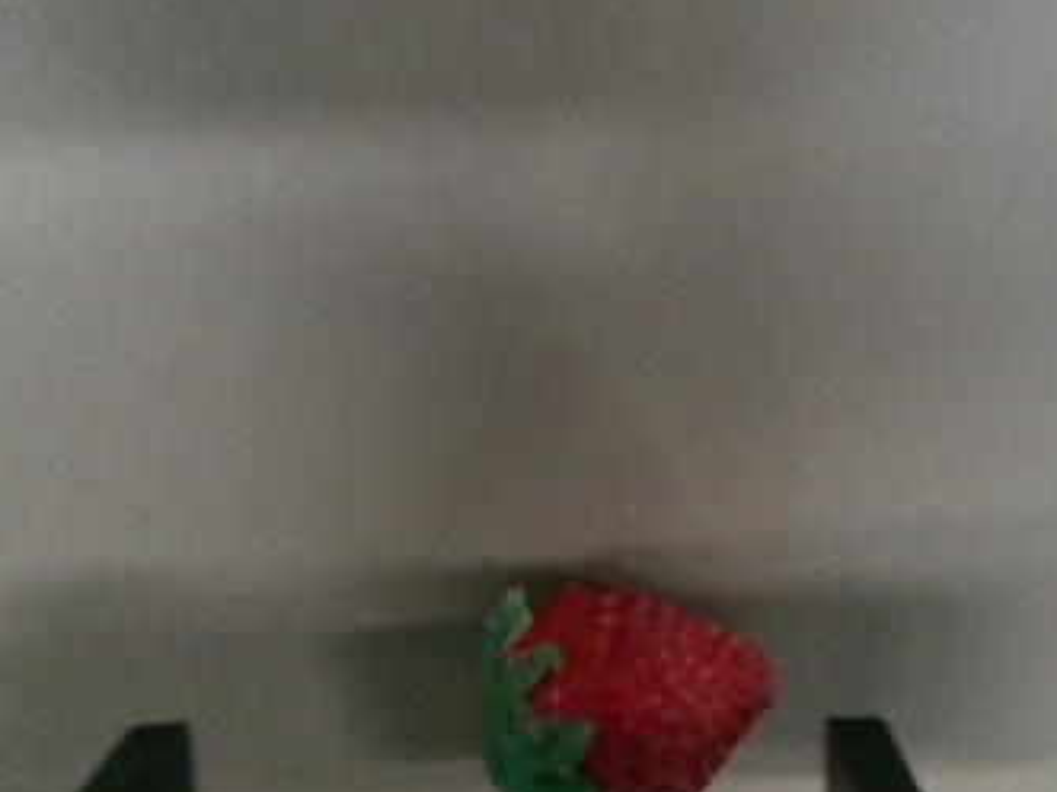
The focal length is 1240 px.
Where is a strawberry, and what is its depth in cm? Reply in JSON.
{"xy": [617, 700], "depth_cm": 14.2}
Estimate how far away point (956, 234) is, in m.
0.135
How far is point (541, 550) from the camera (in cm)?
15.2
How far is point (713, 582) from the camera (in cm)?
15.3
